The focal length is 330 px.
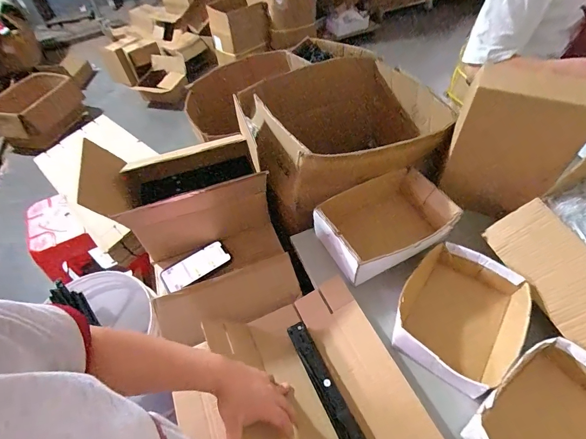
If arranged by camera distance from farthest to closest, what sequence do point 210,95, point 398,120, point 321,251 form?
point 210,95 → point 398,120 → point 321,251

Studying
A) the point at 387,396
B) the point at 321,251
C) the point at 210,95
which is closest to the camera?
the point at 387,396

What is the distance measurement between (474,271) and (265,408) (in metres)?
0.467

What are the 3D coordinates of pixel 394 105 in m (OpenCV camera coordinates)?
(0.305, -0.344, 1.005)

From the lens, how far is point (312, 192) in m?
0.776

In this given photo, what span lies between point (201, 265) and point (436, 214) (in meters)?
0.546

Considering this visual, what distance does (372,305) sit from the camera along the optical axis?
670 millimetres

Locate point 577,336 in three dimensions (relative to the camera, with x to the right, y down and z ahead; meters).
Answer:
(0.468, 0.193, 0.550)

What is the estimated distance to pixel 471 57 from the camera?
2.848ft

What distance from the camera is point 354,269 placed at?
26.23 inches

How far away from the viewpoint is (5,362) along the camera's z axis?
0.807ft

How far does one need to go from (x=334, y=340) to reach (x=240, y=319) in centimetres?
22.8

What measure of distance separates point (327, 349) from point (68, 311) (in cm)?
42.1

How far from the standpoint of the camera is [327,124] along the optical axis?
3.620 ft

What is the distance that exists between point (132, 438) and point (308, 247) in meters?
0.542

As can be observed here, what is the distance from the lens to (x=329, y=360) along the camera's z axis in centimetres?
61.2

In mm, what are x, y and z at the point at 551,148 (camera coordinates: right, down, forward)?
(495, -136, 639)

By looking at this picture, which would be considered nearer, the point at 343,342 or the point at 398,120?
the point at 343,342

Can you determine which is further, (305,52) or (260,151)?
(305,52)

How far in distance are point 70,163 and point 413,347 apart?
1513mm

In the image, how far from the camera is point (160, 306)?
70.4 cm

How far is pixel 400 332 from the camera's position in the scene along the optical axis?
22.39 inches

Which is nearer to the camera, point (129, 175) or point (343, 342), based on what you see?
point (343, 342)
